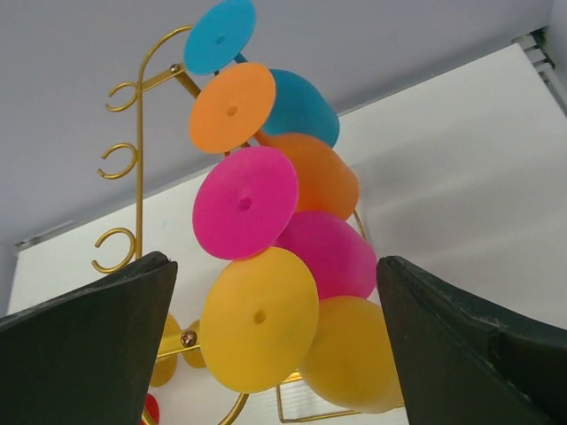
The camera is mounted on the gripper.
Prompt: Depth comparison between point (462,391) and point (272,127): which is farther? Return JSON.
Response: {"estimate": "point (272,127)"}

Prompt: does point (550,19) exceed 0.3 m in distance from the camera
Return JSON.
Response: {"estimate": true}

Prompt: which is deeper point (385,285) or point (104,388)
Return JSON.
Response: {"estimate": "point (385,285)"}

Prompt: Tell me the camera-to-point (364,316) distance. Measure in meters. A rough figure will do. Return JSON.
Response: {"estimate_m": 0.27}

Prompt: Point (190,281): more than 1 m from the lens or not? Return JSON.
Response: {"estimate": false}

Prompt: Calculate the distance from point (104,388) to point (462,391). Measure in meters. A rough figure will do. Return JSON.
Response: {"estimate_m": 0.08}

